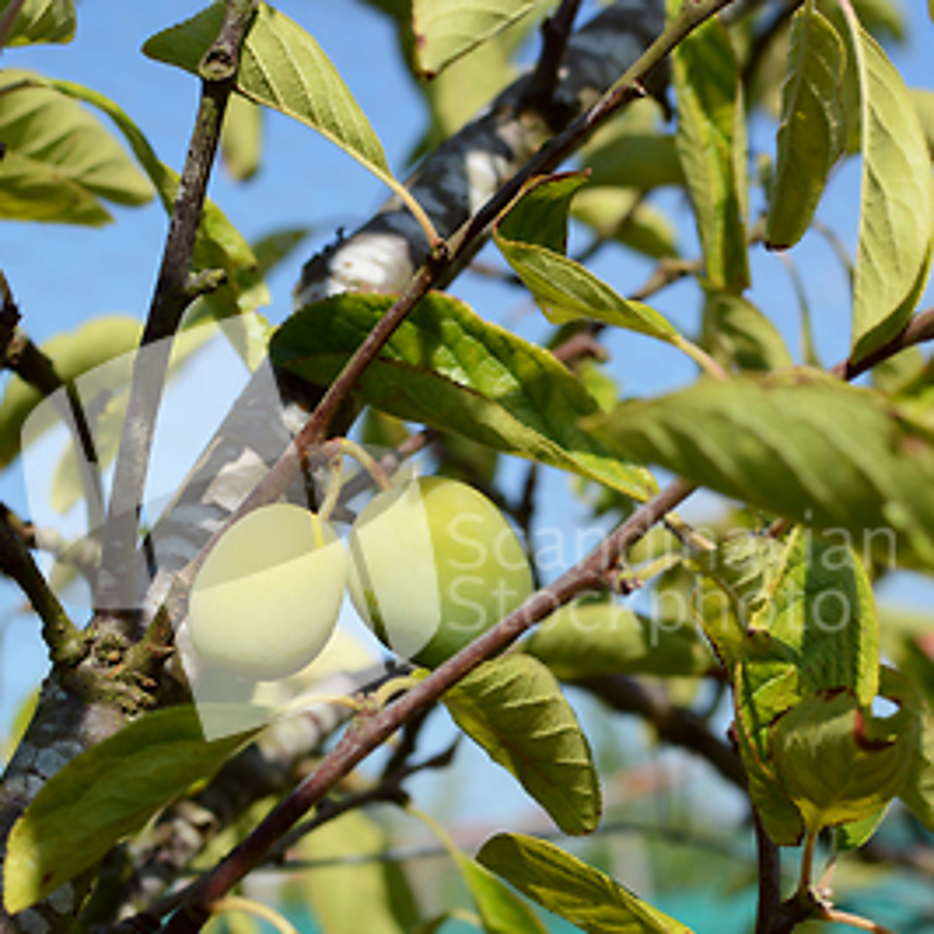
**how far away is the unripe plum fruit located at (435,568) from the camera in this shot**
289 mm

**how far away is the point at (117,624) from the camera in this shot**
304 mm

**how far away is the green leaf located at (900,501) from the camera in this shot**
191 mm

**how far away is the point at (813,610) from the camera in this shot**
288 mm

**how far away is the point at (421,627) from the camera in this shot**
296 mm

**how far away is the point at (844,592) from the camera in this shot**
287 mm

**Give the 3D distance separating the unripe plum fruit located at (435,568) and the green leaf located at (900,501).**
113 mm

